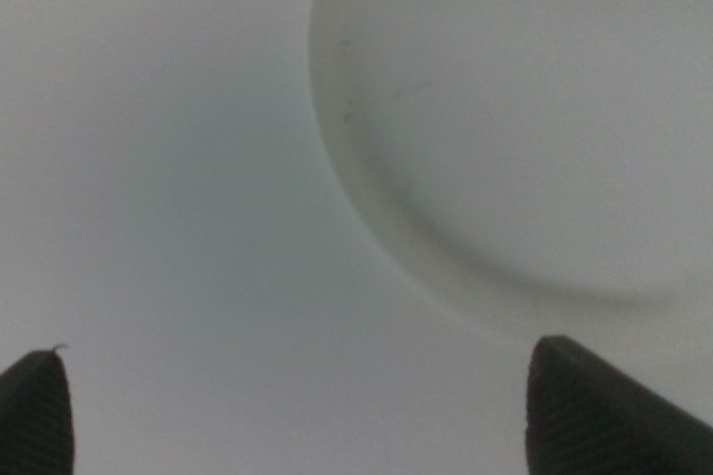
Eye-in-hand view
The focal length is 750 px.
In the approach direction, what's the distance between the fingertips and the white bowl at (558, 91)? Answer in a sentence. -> The fingertips would draw level with the white bowl at (558, 91) after a forward move of 137 millimeters.
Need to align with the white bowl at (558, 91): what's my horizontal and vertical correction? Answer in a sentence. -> Centering the claw on the white bowl at (558, 91) means moving it 87 millimeters right and 16 millimeters up.
